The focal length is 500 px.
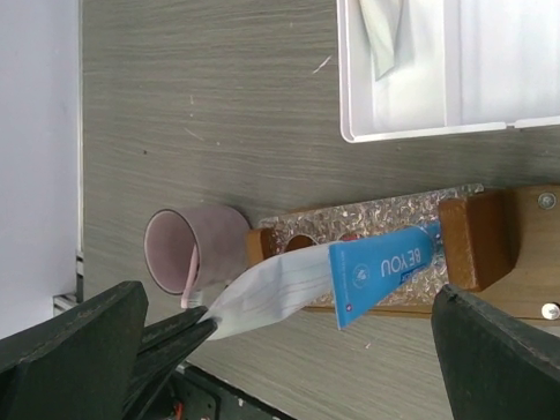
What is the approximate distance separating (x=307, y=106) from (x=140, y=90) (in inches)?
10.70

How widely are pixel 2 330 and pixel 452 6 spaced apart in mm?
798

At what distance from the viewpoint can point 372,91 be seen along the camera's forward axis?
44.1 centimetres

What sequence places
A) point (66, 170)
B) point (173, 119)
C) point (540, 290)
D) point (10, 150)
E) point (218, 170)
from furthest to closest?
point (66, 170) > point (10, 150) > point (173, 119) > point (218, 170) > point (540, 290)

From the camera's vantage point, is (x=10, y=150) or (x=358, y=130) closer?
(x=358, y=130)

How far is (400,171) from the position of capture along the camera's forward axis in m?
0.437

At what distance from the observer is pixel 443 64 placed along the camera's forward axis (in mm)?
399

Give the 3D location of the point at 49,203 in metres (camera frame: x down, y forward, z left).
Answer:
(-0.010, 0.830, 0.379)

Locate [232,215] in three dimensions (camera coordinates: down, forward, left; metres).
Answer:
(0.006, 0.544, 0.051)

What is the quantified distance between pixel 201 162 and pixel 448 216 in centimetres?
35.6

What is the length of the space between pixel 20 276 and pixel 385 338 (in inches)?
24.70

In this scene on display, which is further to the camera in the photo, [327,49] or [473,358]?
[327,49]

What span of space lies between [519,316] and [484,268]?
80 mm

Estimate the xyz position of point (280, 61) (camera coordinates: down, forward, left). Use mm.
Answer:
(-149, 510, -1)

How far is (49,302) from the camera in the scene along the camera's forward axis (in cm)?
86.2

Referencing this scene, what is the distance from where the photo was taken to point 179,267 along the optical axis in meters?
0.548

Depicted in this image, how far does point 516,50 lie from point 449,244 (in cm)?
16.5

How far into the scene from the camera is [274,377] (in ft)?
1.825

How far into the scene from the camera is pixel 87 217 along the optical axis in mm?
775

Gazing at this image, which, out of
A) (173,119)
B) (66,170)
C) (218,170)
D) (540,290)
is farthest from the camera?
(66,170)

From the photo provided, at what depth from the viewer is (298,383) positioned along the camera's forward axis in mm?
534

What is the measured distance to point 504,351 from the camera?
95 millimetres

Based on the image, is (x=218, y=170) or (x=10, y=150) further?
(x=10, y=150)
